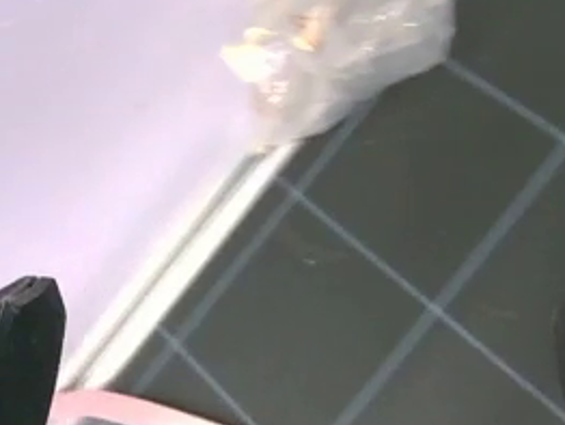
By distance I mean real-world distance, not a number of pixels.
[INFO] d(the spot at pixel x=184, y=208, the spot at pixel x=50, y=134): 102 millimeters
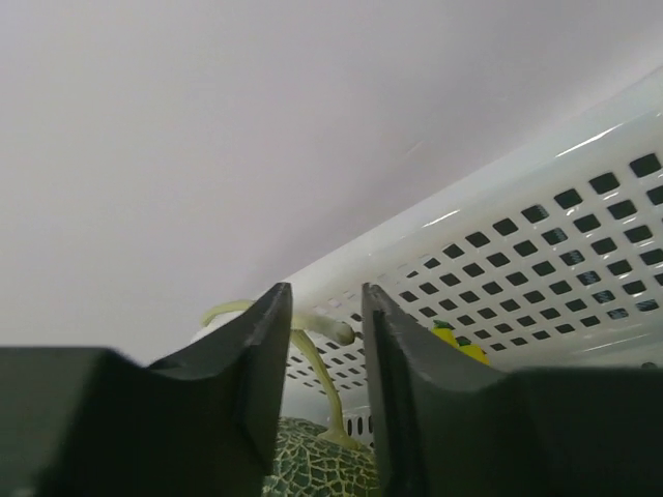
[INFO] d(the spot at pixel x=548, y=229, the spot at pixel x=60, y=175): 220 millimeters
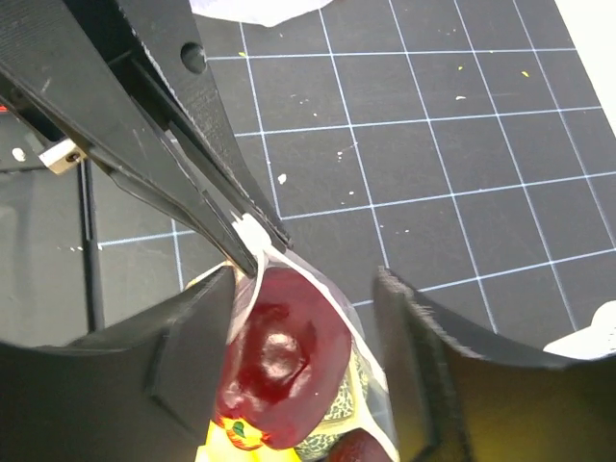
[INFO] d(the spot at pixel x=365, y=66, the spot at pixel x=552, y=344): 397 millimeters
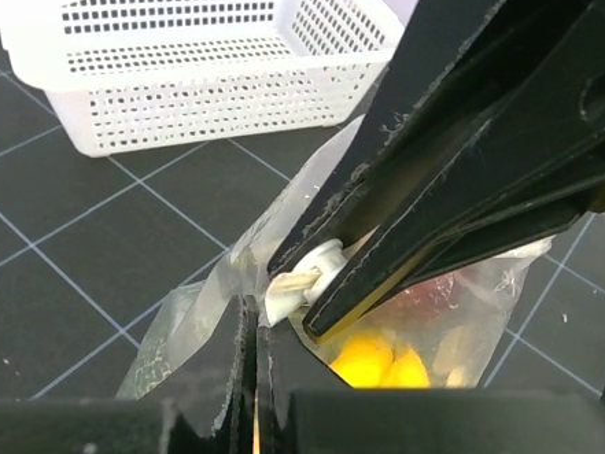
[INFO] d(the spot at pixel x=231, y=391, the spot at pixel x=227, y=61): 578 millimeters
